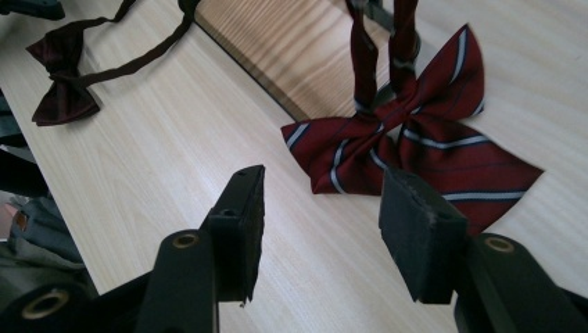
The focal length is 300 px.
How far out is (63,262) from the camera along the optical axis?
1.232 feet

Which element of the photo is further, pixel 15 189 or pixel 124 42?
pixel 15 189

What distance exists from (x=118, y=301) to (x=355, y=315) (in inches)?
7.02

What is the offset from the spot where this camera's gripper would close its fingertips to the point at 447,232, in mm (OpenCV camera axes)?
(26, 9, -44)

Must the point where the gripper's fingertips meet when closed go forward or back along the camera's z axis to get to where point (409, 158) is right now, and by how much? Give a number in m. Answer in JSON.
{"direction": "forward", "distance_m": 0.085}

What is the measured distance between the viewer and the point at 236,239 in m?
0.07

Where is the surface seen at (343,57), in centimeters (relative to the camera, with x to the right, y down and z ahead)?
(3.8, -8.3, 23.0)

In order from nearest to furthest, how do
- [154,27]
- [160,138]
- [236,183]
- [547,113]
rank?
[236,183], [547,113], [160,138], [154,27]

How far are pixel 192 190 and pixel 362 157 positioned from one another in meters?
0.15

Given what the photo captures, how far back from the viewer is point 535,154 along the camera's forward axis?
0.627 ft

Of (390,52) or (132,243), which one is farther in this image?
(132,243)

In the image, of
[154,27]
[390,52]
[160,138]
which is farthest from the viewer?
[154,27]

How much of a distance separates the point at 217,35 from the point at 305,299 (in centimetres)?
23.4

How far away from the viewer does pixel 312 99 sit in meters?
0.23

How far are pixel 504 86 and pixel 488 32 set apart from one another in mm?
43

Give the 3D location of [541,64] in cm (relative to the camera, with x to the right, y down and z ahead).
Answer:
(16.6, -6.8, 20.0)

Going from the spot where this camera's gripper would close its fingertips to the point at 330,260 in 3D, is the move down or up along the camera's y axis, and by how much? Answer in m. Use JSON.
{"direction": "down", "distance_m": 0.060}

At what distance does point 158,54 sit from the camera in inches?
11.47

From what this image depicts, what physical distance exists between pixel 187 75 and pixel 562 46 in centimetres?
29.1

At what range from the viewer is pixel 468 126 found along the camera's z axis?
0.20m

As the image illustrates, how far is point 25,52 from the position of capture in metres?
0.36

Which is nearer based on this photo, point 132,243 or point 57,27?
point 132,243

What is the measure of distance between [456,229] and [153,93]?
29.6cm

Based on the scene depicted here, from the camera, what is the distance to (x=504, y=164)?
0.19m

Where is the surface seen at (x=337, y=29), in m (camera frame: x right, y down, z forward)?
(0.035, -0.107, 0.236)

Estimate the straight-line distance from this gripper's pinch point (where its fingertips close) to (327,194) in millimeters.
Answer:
115

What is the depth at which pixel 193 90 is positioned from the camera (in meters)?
0.28
